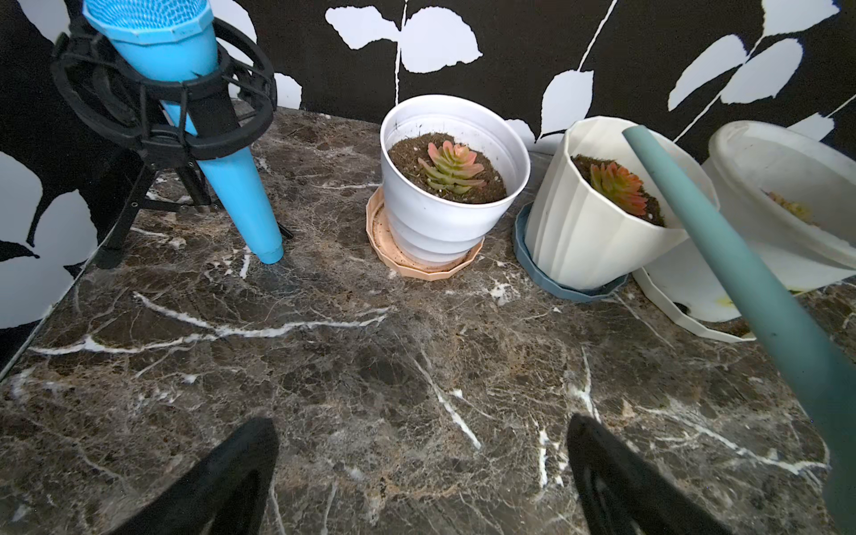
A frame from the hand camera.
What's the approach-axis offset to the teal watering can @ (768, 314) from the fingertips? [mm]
57 millimeters.
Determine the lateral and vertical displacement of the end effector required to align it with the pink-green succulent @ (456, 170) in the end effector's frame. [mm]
Right 32 millimeters, then up 34 millimeters.
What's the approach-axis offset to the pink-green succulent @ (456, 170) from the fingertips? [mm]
211 millimeters.
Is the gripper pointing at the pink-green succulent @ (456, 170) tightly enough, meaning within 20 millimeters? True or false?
False.
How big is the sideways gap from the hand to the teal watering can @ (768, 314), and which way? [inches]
Right 6.7 inches.
